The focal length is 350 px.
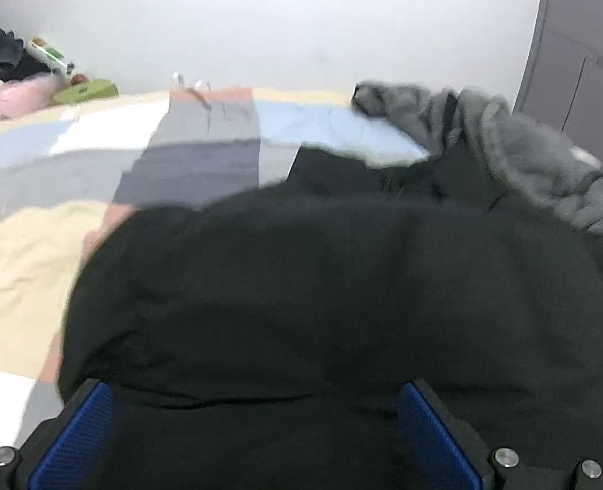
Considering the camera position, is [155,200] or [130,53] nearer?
[155,200]

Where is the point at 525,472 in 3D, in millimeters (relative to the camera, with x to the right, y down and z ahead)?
(56, 50, 58)

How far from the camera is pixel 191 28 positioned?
1.26 metres

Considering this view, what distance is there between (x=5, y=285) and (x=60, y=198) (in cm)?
14.7

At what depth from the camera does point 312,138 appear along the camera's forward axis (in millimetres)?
526

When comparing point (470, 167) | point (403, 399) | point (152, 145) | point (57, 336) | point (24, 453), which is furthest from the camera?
point (152, 145)

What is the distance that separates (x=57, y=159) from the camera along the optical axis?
43.6 cm

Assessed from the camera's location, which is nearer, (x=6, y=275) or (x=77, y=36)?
(x=6, y=275)

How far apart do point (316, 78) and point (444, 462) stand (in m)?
1.65

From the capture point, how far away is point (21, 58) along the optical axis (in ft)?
3.33

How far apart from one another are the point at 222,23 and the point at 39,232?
1.34 m

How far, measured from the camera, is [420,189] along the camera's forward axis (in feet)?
1.10

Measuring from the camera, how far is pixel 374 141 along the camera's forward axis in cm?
54.4

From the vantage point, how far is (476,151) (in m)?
0.45

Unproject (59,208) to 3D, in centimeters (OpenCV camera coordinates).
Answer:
(-28.9, -5.2, 35.2)

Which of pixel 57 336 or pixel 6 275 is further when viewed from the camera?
pixel 6 275

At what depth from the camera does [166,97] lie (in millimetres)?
612

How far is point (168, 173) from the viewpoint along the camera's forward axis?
425 mm

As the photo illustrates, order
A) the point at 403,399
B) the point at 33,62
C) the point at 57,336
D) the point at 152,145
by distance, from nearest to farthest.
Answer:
the point at 403,399, the point at 57,336, the point at 152,145, the point at 33,62

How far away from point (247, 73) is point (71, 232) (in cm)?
136.0

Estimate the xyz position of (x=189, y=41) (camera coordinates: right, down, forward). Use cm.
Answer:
(-44.9, -90.6, 130.0)

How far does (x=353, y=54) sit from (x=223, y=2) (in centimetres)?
61.4

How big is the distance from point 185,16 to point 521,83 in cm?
170.0
